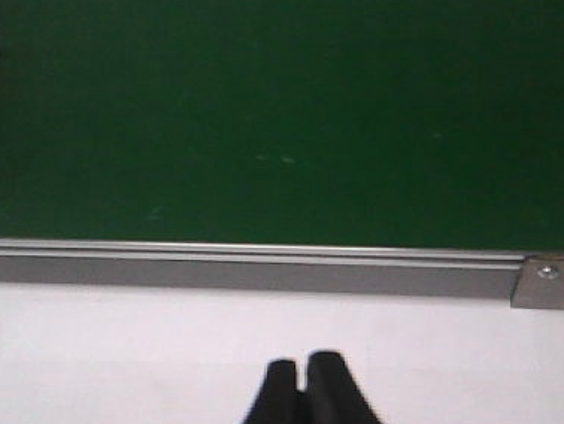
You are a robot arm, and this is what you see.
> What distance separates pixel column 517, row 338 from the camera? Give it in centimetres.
32.8
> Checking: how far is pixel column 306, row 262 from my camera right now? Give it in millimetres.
301
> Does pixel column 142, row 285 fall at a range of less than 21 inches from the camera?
Yes
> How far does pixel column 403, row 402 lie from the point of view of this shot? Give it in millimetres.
328
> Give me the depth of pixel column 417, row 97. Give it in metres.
0.305
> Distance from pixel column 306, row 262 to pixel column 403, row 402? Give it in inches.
3.3
